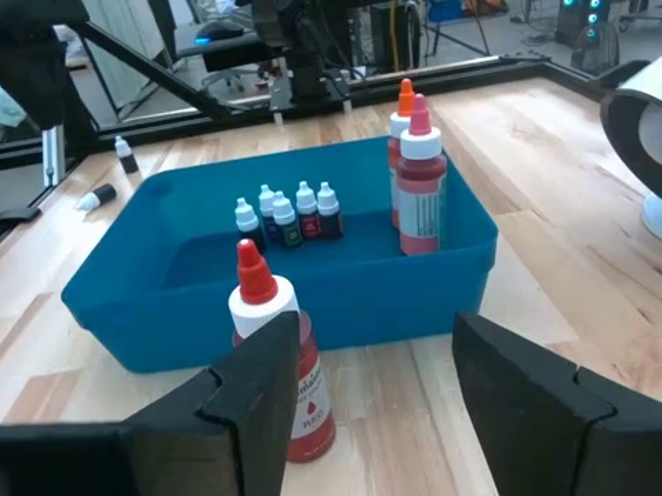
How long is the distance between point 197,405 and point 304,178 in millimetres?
344

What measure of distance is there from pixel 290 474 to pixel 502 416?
0.168 metres

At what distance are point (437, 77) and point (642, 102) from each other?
0.465m

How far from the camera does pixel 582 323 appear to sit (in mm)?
274

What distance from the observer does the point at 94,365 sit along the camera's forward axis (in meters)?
0.305

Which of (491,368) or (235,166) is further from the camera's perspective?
(235,166)

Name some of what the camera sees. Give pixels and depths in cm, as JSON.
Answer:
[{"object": "red bottle", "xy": [313, 411], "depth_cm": 20.8}]

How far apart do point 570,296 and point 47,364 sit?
1.184 feet

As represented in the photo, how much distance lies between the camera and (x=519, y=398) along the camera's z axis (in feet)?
0.248

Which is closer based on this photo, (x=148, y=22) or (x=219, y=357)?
(x=219, y=357)

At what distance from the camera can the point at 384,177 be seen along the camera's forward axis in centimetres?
40.0

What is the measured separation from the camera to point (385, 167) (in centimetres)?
39.5

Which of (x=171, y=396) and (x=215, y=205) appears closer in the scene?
(x=171, y=396)

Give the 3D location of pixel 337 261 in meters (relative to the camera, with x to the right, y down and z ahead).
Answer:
(0.005, 0.011, 0.364)

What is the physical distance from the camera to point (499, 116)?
0.585 metres

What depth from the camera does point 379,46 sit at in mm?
1653

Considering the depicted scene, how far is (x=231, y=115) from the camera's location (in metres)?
0.707

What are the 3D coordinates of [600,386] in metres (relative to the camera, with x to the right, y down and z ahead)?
(0.041, 0.021, 0.068)
